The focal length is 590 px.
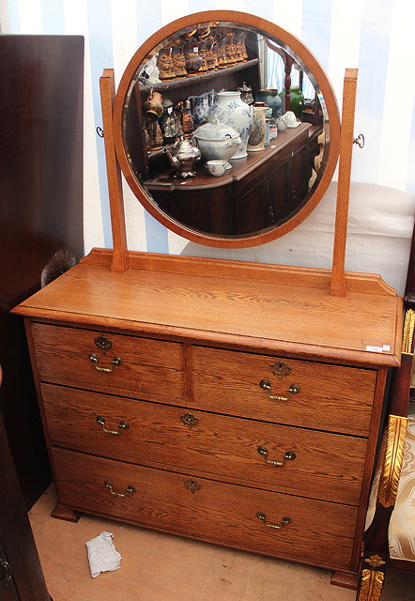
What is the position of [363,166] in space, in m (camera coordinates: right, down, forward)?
(0.47, -0.40, 1.76)

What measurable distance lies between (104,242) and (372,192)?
97 cm

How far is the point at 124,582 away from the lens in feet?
6.20

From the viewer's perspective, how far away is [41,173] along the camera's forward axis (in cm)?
193

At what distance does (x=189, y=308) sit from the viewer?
5.72ft

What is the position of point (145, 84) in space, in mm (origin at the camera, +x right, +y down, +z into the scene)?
(-187, -646, 1762)

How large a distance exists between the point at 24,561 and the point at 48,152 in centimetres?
125

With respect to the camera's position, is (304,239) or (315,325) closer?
(315,325)

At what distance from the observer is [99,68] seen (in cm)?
192

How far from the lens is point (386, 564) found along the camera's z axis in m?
1.52

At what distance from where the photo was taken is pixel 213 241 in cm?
188

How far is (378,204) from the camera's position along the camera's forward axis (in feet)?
5.90

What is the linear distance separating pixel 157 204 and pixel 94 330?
18.2 inches

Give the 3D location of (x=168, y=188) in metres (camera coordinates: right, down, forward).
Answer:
(-0.12, -0.36, 1.87)

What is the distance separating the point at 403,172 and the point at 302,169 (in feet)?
0.99

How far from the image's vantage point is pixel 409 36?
1.60 m

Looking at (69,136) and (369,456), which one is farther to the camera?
(69,136)

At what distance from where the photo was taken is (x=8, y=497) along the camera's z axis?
1192 mm

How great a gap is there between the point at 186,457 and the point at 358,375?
24.7 inches

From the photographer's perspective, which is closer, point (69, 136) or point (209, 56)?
point (209, 56)

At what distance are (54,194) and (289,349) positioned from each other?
3.27 ft
